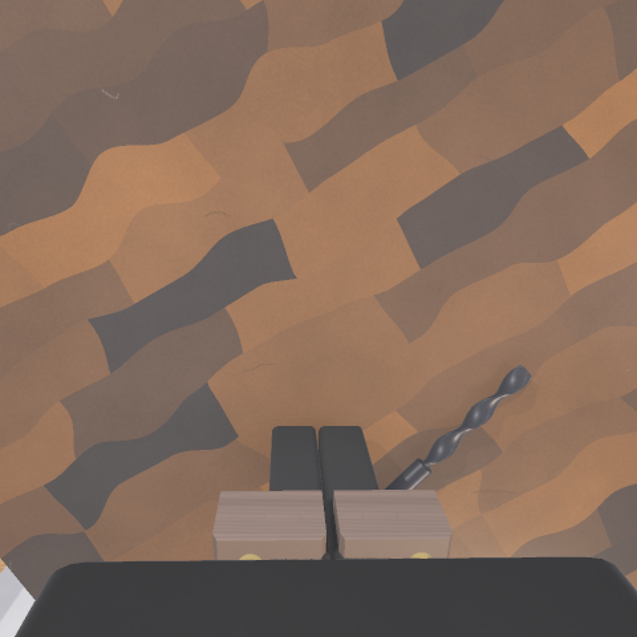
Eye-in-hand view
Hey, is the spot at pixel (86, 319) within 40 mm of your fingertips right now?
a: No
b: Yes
a
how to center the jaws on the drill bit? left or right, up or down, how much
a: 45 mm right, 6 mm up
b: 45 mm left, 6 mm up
a
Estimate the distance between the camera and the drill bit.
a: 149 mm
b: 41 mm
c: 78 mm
a
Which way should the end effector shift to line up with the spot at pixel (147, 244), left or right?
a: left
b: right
a
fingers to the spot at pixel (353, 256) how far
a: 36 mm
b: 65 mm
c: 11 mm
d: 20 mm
b
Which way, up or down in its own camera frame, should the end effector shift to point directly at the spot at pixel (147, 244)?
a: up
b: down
a
